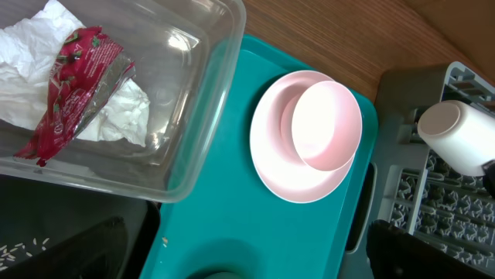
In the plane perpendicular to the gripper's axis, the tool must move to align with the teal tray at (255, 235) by 0.01 meters to the right and 0.21 meters down.
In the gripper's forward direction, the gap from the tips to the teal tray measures 0.19 meters.
